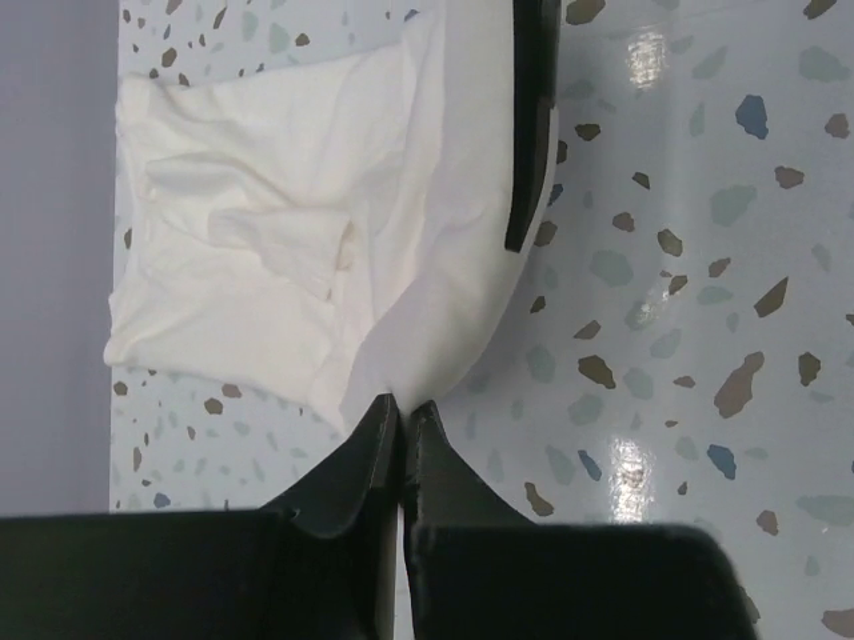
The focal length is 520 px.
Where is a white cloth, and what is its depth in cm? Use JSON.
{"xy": [318, 260], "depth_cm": 32.9}
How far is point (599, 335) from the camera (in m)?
0.250
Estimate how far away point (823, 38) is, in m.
0.207
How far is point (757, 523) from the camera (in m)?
0.219
